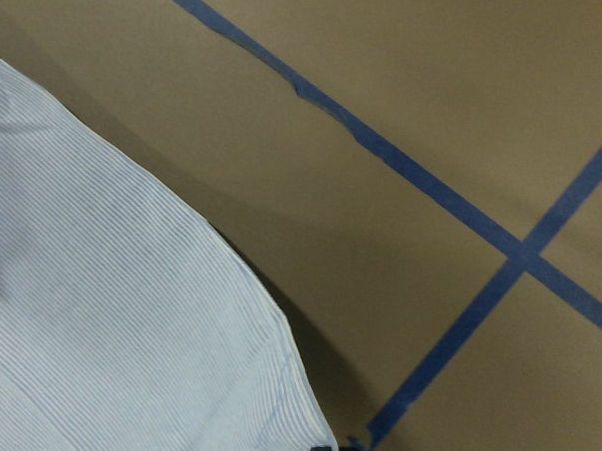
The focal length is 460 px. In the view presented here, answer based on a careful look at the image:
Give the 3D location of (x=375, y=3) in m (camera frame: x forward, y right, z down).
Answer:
(0.245, 0.039, -0.117)

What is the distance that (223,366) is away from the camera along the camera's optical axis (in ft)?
0.767

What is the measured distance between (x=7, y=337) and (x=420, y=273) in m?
0.241

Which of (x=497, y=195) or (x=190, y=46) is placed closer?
(x=497, y=195)

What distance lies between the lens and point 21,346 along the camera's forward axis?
27.0cm

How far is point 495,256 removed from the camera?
0.759 ft

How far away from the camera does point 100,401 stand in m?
0.253

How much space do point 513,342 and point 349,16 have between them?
18.7 cm

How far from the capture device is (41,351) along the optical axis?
26.1cm

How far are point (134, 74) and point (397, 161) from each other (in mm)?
160

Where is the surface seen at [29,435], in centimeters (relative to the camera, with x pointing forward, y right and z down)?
(26.7, -15.8, 12.2)

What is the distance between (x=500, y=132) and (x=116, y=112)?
8.34 inches

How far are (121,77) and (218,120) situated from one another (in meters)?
0.066

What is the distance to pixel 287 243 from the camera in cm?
25.1

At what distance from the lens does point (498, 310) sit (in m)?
0.230

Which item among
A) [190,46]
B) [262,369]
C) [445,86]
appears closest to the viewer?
[262,369]

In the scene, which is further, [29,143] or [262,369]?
[29,143]

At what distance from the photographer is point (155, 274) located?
9.88 inches

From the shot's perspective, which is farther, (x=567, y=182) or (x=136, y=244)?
(x=136, y=244)

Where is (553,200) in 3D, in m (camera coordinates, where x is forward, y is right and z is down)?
(0.227, 0.123, -0.012)

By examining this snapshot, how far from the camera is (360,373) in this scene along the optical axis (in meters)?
0.242

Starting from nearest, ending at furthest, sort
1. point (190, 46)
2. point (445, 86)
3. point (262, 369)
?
point (262, 369)
point (445, 86)
point (190, 46)

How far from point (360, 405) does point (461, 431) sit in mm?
50
